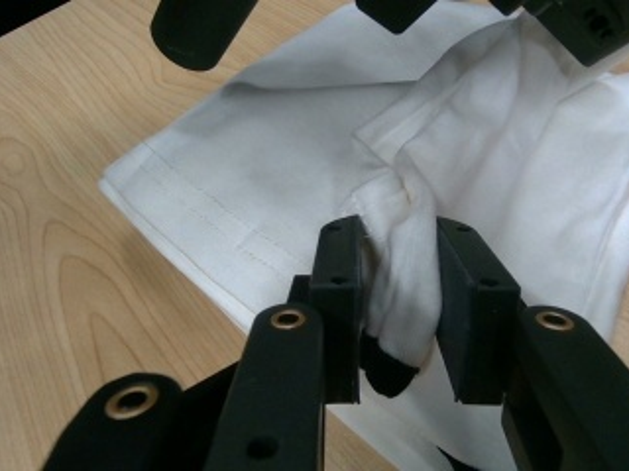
Operator: From where this photo was taken, how far away is pixel (289, 32) (mm)?
Robot: About 263 mm from the camera.
Operator: Compute the depth of pixel (130, 104) in camera coordinates. I need it in mm.
Robot: The depth is 259 mm.
Operator: Please tell me the depth of pixel (457, 189) as seen from the camera. I need it in mm.
Robot: Pixel (457, 189) sits about 131 mm away.
